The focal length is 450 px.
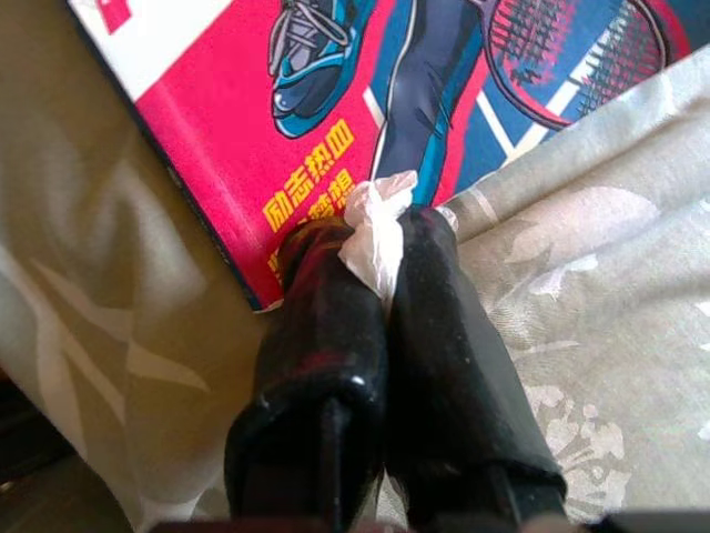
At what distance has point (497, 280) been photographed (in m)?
0.10

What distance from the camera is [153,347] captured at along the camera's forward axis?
88 mm

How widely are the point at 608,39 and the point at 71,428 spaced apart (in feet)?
0.49

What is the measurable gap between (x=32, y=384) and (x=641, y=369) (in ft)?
0.46

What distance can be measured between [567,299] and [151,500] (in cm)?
10.3

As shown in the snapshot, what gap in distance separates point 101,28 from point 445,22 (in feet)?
0.21

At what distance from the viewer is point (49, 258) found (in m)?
0.08

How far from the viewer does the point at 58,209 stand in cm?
7.7

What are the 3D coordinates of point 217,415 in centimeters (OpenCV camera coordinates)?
(-2.8, 3.1, 9.2)

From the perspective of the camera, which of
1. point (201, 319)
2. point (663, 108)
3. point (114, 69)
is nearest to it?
point (114, 69)

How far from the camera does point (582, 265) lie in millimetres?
103

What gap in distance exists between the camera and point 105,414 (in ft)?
0.31

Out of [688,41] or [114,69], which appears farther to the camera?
[688,41]

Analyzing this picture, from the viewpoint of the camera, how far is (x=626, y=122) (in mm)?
105

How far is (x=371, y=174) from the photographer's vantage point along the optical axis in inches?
3.52

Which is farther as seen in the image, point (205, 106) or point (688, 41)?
point (688, 41)

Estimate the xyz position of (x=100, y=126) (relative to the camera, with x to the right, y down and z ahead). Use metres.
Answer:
(-0.041, -0.022, 0.071)

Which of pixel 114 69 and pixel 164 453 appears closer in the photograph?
pixel 114 69

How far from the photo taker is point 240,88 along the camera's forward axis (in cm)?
7.2

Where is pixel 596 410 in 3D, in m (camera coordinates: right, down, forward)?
(0.060, 0.036, 0.110)

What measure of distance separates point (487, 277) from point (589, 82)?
5.2cm

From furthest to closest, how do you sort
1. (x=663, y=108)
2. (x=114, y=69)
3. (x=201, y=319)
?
(x=663, y=108) > (x=201, y=319) > (x=114, y=69)

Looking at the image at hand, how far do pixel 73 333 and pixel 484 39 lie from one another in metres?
0.11
